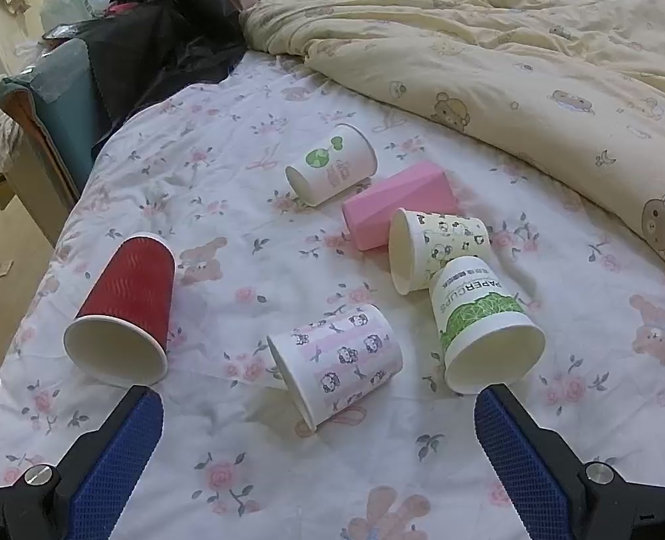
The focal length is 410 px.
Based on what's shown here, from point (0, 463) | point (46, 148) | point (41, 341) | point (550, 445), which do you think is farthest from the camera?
point (46, 148)

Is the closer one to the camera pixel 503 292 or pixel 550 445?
pixel 550 445

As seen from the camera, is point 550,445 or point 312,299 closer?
point 550,445

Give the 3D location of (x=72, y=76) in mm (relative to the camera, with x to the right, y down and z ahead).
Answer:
(-408, -311, 501)

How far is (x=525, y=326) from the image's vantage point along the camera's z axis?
230 mm

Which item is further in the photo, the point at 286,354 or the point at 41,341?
the point at 41,341

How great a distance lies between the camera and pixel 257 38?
83.4 centimetres

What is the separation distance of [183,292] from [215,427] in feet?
0.47

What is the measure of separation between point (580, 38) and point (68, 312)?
2.966 feet

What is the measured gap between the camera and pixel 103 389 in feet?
0.98

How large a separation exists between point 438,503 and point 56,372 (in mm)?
341

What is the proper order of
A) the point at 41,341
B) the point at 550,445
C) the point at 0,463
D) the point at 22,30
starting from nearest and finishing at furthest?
the point at 550,445, the point at 0,463, the point at 41,341, the point at 22,30

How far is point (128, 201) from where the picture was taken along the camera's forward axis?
48.4cm

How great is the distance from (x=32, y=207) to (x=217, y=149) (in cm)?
66.7

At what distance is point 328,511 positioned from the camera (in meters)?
0.22

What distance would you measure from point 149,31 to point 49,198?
17.88 inches

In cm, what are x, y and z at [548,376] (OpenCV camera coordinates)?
(15.6, 7.5, 25.8)

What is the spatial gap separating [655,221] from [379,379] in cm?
28.6

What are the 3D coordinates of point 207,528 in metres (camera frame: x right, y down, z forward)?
(-0.081, 0.169, 0.221)

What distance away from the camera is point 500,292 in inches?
10.15

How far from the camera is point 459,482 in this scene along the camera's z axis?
0.738 ft

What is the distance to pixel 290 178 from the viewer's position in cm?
42.4

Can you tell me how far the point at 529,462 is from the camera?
8.0 centimetres
